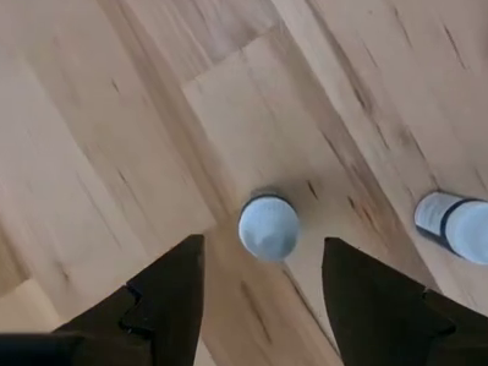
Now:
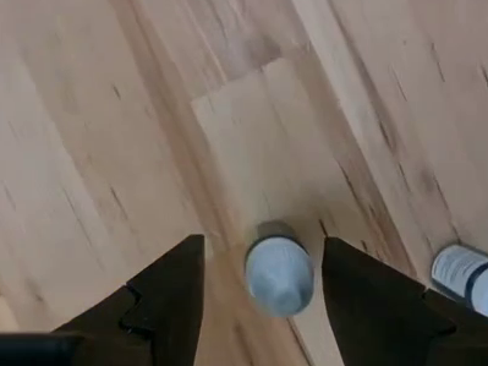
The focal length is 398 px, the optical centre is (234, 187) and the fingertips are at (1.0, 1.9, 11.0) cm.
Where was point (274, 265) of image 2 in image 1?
[264, 218]
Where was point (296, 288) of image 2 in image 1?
[284, 235]
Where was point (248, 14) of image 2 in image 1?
[225, 0]
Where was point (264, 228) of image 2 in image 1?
[257, 192]
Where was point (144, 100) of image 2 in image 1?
[141, 91]
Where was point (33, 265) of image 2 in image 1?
[58, 246]
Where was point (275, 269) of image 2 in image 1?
[265, 222]
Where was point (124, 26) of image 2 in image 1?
[115, 25]
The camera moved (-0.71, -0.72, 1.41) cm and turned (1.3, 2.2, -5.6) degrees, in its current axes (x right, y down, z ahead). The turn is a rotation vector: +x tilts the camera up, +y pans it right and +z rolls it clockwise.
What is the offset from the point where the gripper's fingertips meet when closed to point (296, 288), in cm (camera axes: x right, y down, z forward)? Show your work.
In image 1: (284, 235)
Lens distortion: small
With the camera's turn undone = (284, 235) rotated by (-1.3, -2.2, 5.6) degrees = (263, 248)
Shift in y = 248 − 288 = -40 px
Pixels from centre = 248 − 187 = 61 px
Depth = (focal length × move down − pixels from centre × move ahead) / shift = (398 × (-0.72) − 61 × 1.41) / (-40) = (-286.56 − 86.01) / (-40) = -372.57 / (-40) = 9.3 cm
Right of the camera = (x − centre x) × depth / focal length = (296 − 234) × 9.3 / 398 = 1.4 cm
Down from the camera = (y − centre y) × depth / focal length = (288 − 187) × 9.3 / 398 = 2.4 cm
From the fingertips = (right, down, depth) − fingertips = (1.4, 2.4, 9.3) − (1.0, 1.9, 11.0) = (0.4, 0.5, -1.7) cm
Is that point where the fingertips would close? yes
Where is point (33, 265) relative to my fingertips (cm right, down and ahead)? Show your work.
In image 1: (58, 246)
Lens distortion: small
With the camera's turn undone = (58, 246) rotated by (-1.3, -2.2, 5.6) degrees = (33, 238)
Shift in y = 238 − 265 = -27 px
Pixels from centre = 238 − 187 = 51 px
Depth = (focal length × move down − pixels from centre × move ahead) / shift = (398 × (-0.72) − 51 × 1.41) / (-27) = (-286.56 − 71.91) / (-27) = -358.47 / (-27) = 13.3 cm
Right of the camera = (x − centre x) × depth / focal length = (33 − 234) × 13.3 / 398 = -6.7 cm
Down from the camera = (y − centre y) × depth / focal length = (265 − 187) × 13.3 / 398 = 2.6 cm
From the fingertips = (right, down, depth) − fingertips = (-6.7, 2.6, 13.3) − (1.0, 1.9, 11.0) = (-7.7, 0.7, 2.3) cm
Is that point where the fingertips would close? no
